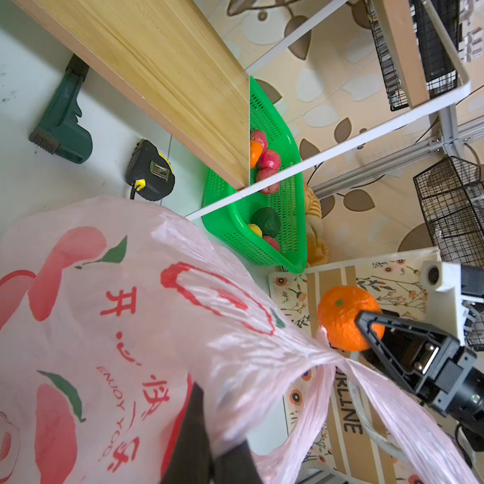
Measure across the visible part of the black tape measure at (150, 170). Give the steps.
Real span ≈ 6.7 cm
Edge pixels: (127, 168), (172, 172)
Span in pixels = √((172 − 127)² + (172 − 168)²) = 45 px
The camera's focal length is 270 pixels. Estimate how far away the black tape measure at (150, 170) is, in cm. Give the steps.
Distance from the camera = focal length × real span / span in pixels = 270 × 6.7 / 45 = 40.2 cm
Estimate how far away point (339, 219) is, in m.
0.891
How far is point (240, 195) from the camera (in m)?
0.318
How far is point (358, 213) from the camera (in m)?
0.855
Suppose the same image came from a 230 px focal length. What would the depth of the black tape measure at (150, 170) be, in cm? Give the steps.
Distance from the camera = focal length × real span / span in pixels = 230 × 6.7 / 45 = 34.2 cm
